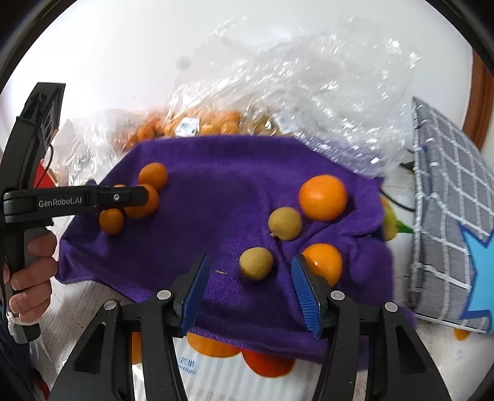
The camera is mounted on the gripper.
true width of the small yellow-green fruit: 0.025m.
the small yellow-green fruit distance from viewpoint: 0.129m.
